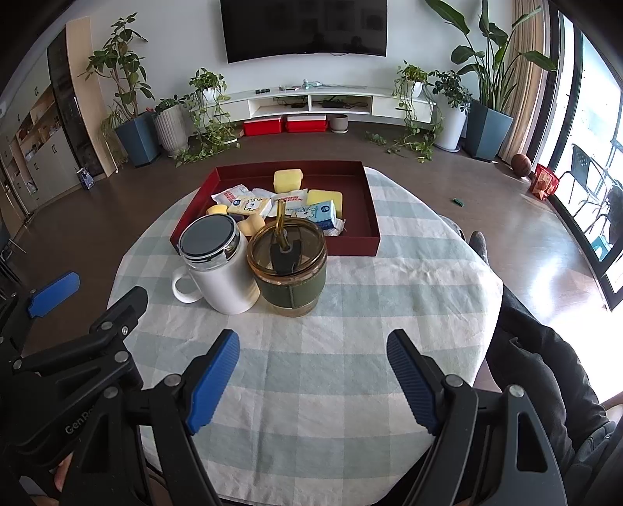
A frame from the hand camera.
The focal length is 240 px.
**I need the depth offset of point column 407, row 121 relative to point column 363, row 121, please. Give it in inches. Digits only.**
-15.8

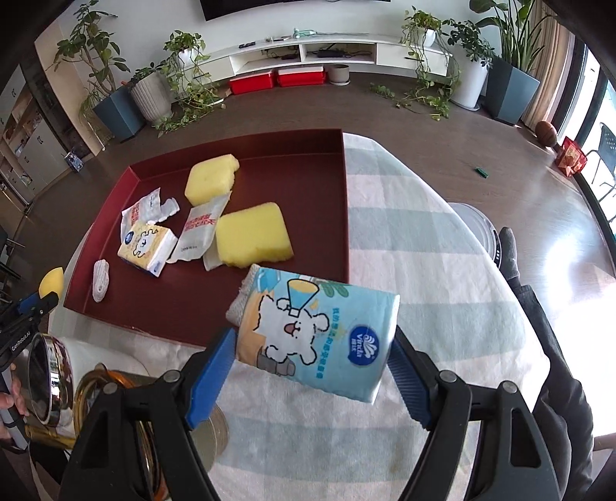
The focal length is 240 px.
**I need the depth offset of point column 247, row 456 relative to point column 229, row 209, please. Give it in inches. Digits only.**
-4.4

